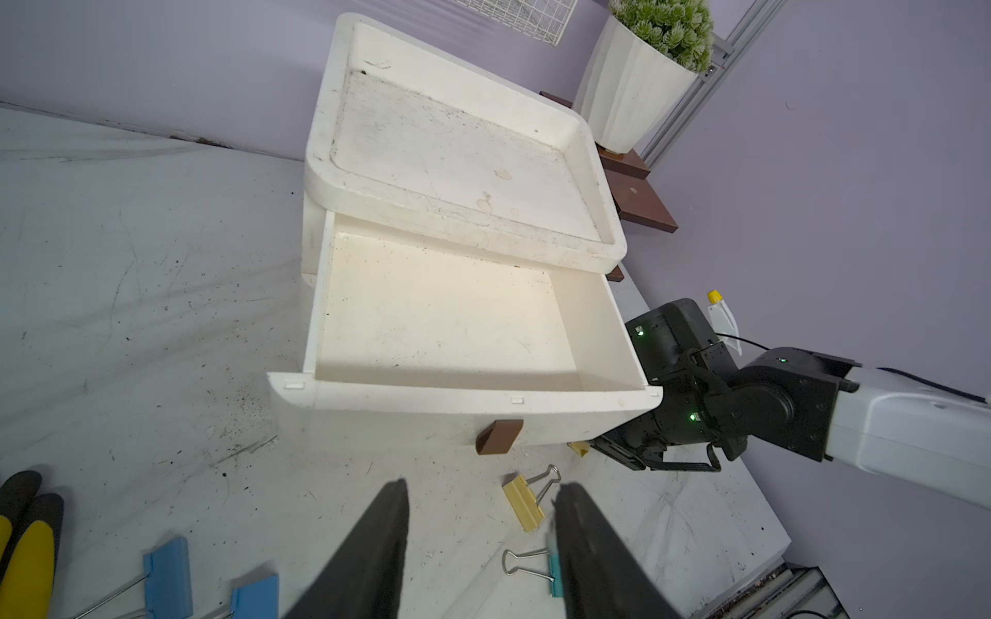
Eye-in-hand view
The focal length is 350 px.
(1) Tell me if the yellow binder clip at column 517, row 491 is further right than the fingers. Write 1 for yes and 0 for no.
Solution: 1
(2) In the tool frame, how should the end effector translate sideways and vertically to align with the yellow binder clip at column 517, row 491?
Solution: 3.5 cm to the right, 27.7 cm down
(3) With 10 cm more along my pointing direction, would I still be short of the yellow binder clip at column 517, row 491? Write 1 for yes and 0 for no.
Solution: 1
